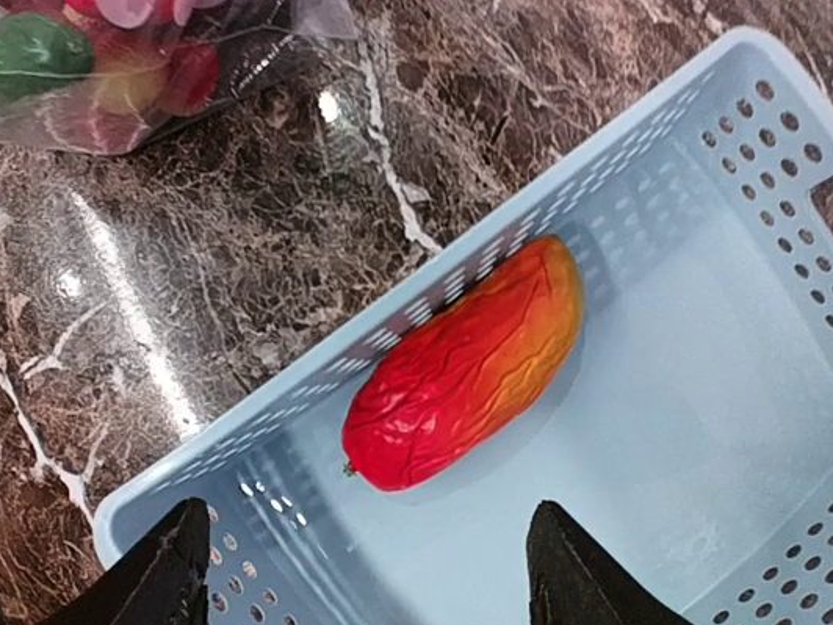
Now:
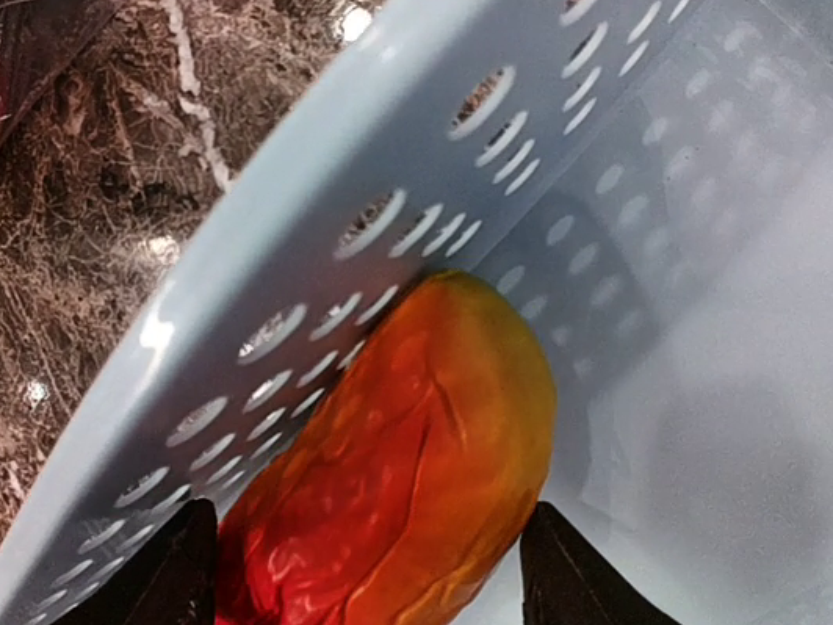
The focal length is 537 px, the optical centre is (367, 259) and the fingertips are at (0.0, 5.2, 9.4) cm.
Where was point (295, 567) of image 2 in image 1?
[462, 341]
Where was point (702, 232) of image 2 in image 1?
[638, 253]
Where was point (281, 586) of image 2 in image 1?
[450, 351]
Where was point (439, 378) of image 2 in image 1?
[546, 265]
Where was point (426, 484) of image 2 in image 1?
[535, 311]
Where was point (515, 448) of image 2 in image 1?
[567, 307]
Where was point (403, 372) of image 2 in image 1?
[526, 265]
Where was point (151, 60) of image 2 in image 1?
[348, 99]
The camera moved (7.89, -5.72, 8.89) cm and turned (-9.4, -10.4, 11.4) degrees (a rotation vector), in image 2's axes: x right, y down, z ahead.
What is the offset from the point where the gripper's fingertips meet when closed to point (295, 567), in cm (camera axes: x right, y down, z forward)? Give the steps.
Same point in image 1: (462, 341)
Lens distortion: too large to triangulate
Depth ≈ 7.5 cm
Right of the camera ≈ -1.1 cm
Down from the camera ≈ 4.9 cm
From the fingertips = (right, down, depth) - fingertips = (-1.1, 4.9, 7.5) - (0.0, 5.2, 9.4) = (-1.1, -0.3, -1.9) cm
Would the fingertips close on that exact spot? maybe
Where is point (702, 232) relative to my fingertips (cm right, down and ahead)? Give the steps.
Same point in image 1: (638, 253)
Lens distortion: significant, but it mostly cancels in the depth
With the camera's turn undone = (638, 253) rotated by (9.4, 10.4, -11.4) degrees = (766, 85)
Parallax in y = 85 - 232 = -147 px
Pixels from centre = 85 - 259 = -174 px
Depth = (focal length * move down - pixels from centre * move ahead) / parallax = (537 * (-5.72) - (-174) * 8.89) / (-147) = (-3071.64 - (-1546.86)) / (-147) = -1524.78 / (-147) = 10.4 cm
Right of the camera ≈ 7.5 cm
Down from the camera ≈ -0.6 cm
From the fingertips = (right, down, depth) - fingertips = (7.5, -0.6, 10.4) - (0.0, 5.2, 9.4) = (7.5, -5.8, 1.0) cm
Would the fingertips close on that exact spot? no
